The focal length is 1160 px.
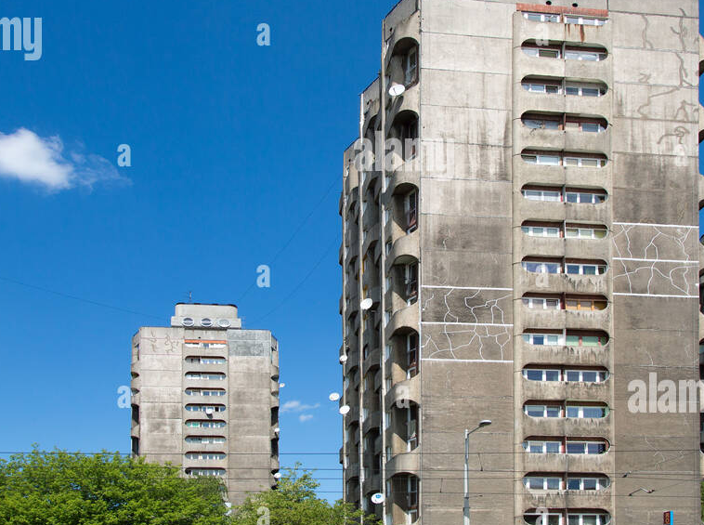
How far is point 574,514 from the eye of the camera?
224ft

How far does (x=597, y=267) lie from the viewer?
7132 centimetres

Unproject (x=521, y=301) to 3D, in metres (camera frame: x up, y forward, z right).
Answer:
(-2.35, 70.09, 10.24)

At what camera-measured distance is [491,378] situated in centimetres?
6923

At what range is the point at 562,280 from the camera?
231ft

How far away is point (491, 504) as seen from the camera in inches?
2647

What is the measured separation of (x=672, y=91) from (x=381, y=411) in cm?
2848

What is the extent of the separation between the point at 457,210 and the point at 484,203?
1.75 meters

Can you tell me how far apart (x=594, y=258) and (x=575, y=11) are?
1605cm

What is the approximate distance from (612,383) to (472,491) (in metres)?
10.7

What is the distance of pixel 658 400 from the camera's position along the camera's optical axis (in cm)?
7042

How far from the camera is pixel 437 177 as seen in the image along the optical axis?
71.6 meters

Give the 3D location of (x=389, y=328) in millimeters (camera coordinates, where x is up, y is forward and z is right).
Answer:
(-4142, 73672, 2391)

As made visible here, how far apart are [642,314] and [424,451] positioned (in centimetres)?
1597

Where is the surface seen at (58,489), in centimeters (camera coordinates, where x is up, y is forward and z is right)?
(-1325, 6997, -1720)

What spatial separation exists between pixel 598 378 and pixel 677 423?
5.63 meters

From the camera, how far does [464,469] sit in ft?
219

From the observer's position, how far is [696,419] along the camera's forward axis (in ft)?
231
